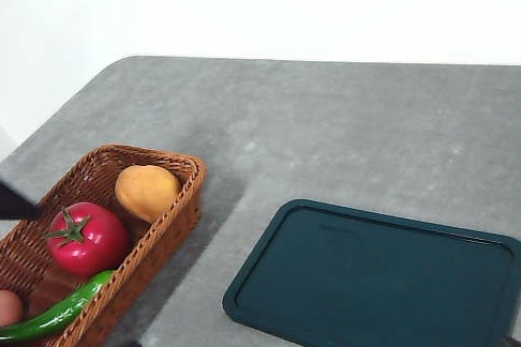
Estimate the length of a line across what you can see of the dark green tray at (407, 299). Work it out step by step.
Physical size ≈ 26.7 cm
Opposite edges: (258, 243), (510, 325)
Apparent size = √((510 - 258)² + (325 - 243)²) = 265 px
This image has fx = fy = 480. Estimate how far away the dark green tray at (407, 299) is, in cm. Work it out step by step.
Distance = focal length × physical size / apparent size = 480 × 26.7 / 265 = 48.4 cm
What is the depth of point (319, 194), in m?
0.568
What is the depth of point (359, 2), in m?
0.667
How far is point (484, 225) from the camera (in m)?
0.482
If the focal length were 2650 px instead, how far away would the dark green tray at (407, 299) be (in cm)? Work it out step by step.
Distance = focal length × physical size / apparent size = 2650 × 26.7 / 265 = 267.0 cm
